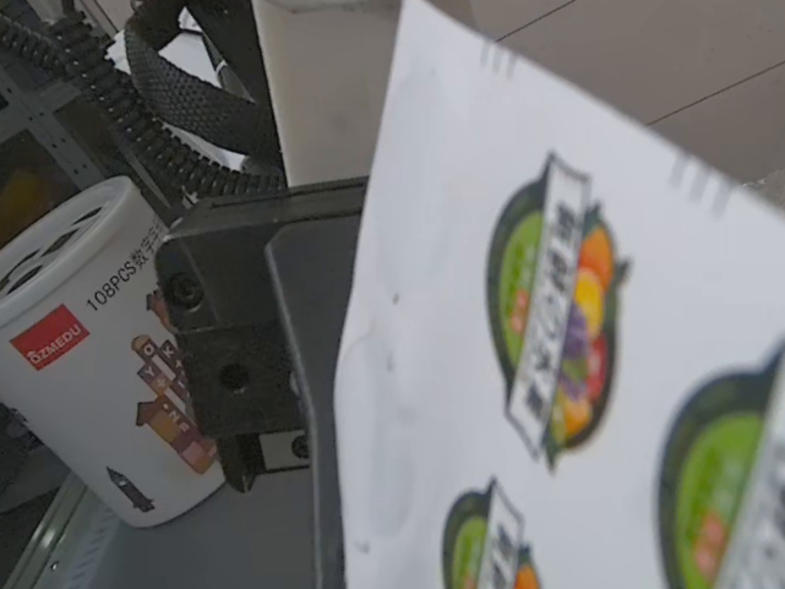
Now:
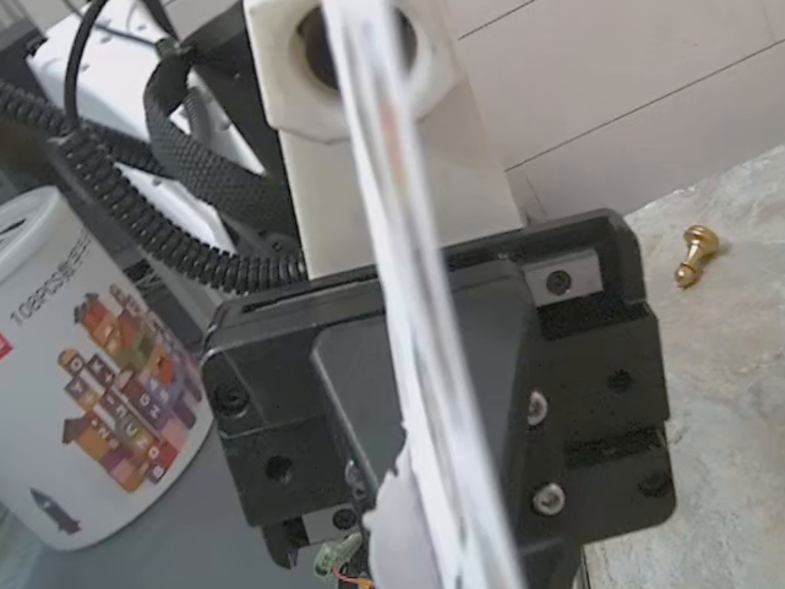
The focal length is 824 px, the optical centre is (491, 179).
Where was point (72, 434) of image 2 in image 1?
[145, 416]
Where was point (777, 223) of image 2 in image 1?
out of view
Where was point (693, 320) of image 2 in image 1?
hidden
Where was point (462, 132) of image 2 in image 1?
moved
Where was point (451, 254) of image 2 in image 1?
moved
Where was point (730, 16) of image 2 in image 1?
out of view
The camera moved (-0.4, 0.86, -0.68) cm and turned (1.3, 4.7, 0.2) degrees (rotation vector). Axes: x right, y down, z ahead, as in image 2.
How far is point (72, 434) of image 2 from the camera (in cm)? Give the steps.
In image 1: (145, 416)
Lens distortion: small, but non-square pixels can throw off triangulation
Depth by eye ≈ 63.5 cm
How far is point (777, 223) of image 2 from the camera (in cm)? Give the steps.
In image 1: out of view, so can't triangulate
Depth by eye ≈ 58.0 cm
